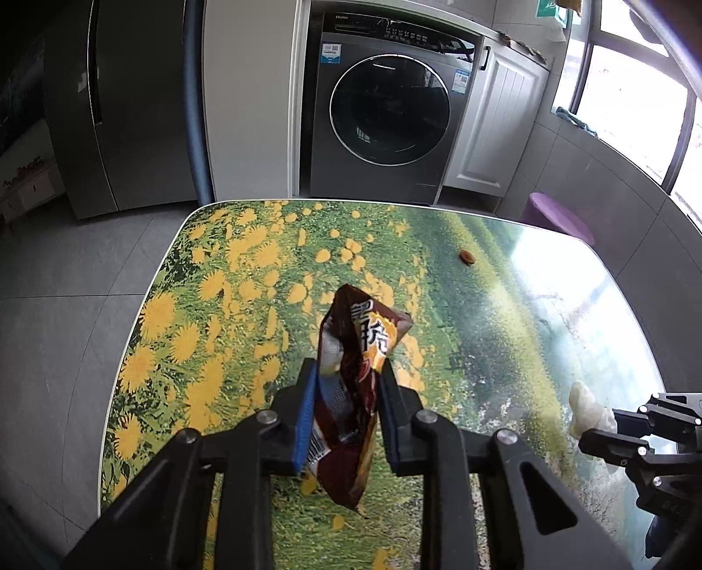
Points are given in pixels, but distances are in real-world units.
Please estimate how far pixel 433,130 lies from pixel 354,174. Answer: ~384 millimeters.
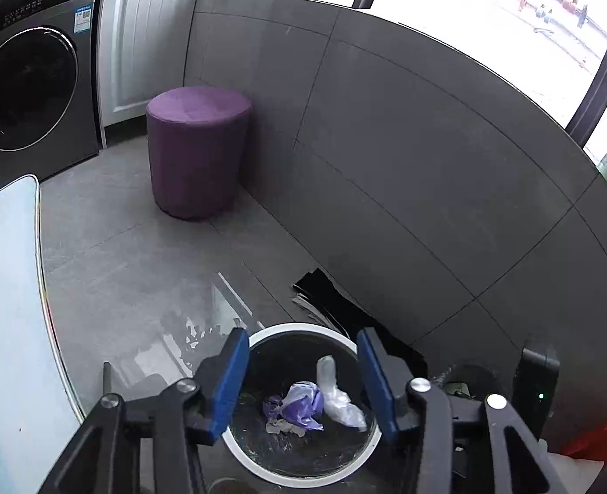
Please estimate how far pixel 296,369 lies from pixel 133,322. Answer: ~418 millimeters.
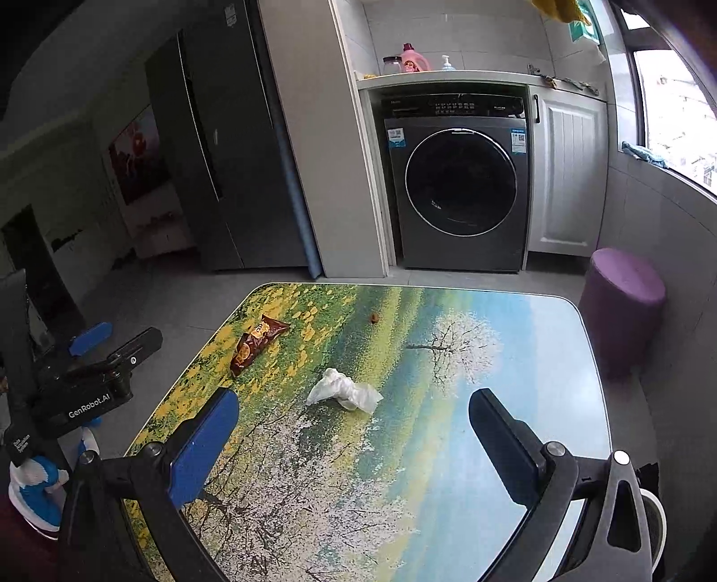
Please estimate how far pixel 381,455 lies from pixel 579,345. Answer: ~284 millimeters.
